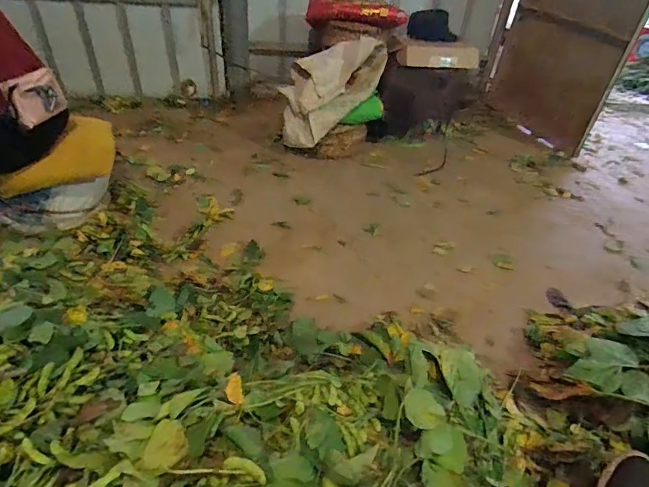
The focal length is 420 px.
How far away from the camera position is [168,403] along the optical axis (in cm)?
65.5

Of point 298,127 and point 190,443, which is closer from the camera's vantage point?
point 190,443

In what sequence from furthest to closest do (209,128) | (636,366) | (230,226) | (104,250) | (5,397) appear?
1. (209,128)
2. (230,226)
3. (104,250)
4. (636,366)
5. (5,397)

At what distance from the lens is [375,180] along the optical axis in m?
1.905

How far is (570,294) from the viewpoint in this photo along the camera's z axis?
1.210 meters

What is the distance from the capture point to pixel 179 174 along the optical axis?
5.095 feet

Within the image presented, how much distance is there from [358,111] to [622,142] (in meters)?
1.450

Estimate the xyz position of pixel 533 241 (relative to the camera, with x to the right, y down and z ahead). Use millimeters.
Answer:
(742, -7, 1486)

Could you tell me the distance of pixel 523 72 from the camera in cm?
230.1

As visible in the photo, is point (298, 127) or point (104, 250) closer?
point (104, 250)

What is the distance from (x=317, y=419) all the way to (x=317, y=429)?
0.022 meters

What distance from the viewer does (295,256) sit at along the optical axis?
1286mm

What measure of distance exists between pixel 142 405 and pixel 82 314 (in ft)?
0.743

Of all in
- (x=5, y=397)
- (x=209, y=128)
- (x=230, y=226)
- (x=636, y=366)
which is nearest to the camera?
(x=5, y=397)

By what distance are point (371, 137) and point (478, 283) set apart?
91.9 centimetres

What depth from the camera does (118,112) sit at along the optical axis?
6.083 feet

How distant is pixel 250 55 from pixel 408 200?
1.094 meters

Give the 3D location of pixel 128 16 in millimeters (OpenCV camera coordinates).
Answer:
(-852, -987, 1799)

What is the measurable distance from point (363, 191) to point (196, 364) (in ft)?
4.196

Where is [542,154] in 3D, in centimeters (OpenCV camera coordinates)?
(101.4, -41.4, 194.9)

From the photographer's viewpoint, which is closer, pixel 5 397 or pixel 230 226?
pixel 5 397

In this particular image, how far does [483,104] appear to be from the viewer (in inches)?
94.62

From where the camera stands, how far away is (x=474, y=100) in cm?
239.5
